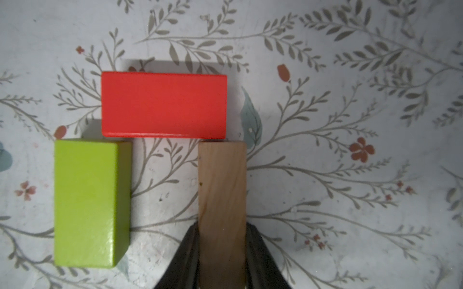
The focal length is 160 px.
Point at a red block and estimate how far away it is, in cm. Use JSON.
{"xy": [164, 105], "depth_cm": 7.8}
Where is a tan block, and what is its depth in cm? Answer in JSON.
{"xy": [222, 200], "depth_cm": 8.1}
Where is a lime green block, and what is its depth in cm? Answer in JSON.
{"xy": [91, 202], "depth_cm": 8.0}
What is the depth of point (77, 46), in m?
0.090
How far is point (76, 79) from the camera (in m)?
0.091
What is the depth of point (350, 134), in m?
0.097
